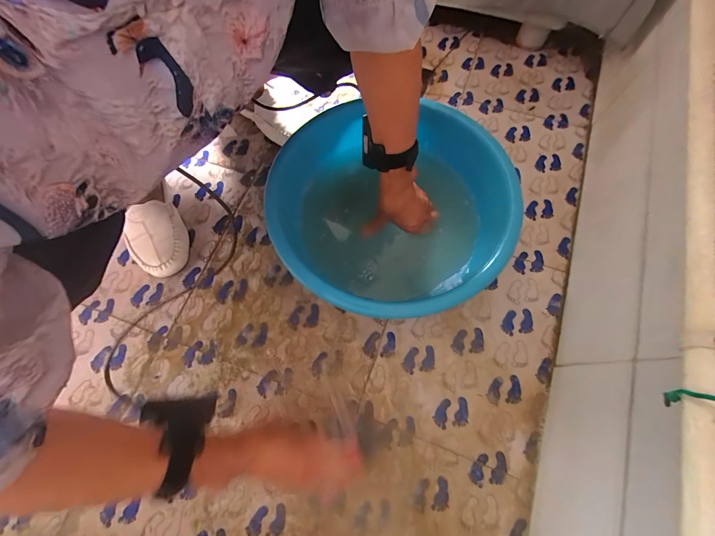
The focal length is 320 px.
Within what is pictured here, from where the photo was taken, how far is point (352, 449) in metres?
0.372

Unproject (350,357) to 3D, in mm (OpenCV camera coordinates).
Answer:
(-11, 129, 462)

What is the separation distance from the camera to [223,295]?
1.634 ft

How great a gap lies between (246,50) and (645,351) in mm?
435

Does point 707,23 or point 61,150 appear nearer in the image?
point 61,150

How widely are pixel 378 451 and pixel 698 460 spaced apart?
30.9 centimetres

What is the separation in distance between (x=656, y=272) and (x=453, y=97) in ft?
1.516

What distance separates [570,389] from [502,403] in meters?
0.084

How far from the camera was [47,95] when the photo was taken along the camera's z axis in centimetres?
16.1

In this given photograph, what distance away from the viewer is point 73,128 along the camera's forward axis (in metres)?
0.178

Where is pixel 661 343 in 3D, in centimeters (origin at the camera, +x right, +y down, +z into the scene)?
(26.1, 6.5, 27.8)

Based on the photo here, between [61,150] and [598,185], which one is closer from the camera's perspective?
[61,150]

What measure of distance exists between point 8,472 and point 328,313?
338 mm

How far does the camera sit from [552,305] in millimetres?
479

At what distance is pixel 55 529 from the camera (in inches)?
15.47

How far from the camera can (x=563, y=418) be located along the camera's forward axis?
40.1cm

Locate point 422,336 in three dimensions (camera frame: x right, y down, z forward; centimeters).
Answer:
(9.4, 9.9, 46.9)

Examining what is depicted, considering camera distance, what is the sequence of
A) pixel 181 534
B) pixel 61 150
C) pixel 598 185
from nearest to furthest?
pixel 61 150, pixel 181 534, pixel 598 185

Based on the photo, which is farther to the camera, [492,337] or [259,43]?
[492,337]

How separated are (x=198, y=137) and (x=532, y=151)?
0.548 meters

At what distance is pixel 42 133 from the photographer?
0.163m

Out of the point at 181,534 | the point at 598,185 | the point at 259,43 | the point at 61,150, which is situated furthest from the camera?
the point at 598,185

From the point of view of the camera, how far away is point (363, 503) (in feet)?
1.308
